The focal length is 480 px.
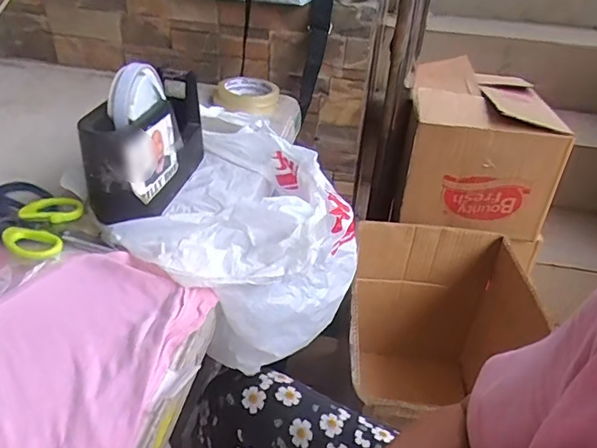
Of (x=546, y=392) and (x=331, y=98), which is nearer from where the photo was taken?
(x=546, y=392)

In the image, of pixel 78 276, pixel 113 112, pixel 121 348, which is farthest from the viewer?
pixel 113 112

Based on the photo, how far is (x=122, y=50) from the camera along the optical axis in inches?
36.00

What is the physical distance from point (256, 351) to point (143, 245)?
0.138 metres

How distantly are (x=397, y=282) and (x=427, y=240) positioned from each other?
11.0 centimetres

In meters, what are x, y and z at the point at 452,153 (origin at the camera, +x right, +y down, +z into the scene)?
(0.263, -0.121, 0.821)

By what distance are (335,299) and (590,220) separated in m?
1.246

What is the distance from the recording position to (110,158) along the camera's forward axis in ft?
1.346

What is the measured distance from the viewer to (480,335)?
0.946m

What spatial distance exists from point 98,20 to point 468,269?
0.817 meters

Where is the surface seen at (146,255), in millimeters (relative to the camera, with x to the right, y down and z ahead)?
(-128, 26, 406)

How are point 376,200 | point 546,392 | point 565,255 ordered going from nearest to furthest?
1. point 546,392
2. point 376,200
3. point 565,255

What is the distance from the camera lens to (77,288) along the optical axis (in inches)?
15.17

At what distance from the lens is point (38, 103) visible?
2.251 feet

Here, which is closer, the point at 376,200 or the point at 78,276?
the point at 78,276

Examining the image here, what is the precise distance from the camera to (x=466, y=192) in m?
0.853

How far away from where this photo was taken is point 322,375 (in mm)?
964

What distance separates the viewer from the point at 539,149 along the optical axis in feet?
2.613

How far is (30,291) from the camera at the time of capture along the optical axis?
377mm

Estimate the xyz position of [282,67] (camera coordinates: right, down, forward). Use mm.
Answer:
(-29, -285, 873)

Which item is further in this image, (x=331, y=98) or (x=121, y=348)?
(x=331, y=98)

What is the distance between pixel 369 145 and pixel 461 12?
91.8 cm

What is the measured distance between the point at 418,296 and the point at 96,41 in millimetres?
783
